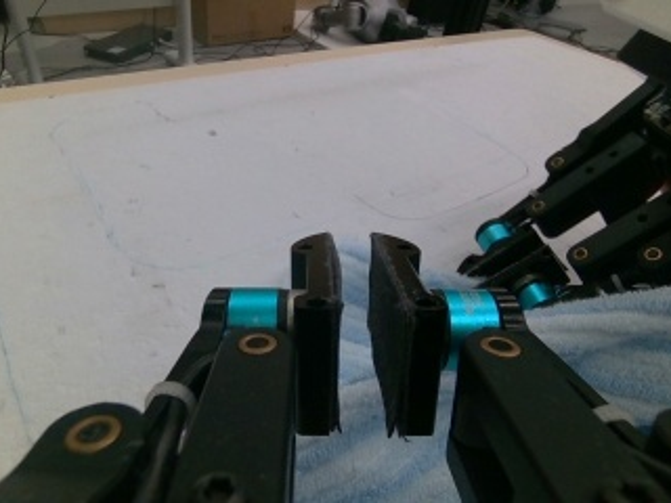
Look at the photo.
Estimate the camera's range to pixel (261, 315). (Unit: mm) Roughly is fine. Don't use digits.
=> eighty-two millimetres
Depth reading at pixel (525, 204), in mm? Roughly is fine. Don't use digits.
=> two hundred four millimetres
Who's closer to the camera, pixel (235, 357) or pixel (491, 244)?
=> pixel (235, 357)
Tell me the distance from the camera to pixel (152, 105). (Unit: mm) Roughly is fine. Don't use digits.
=> three hundred twenty-one millimetres
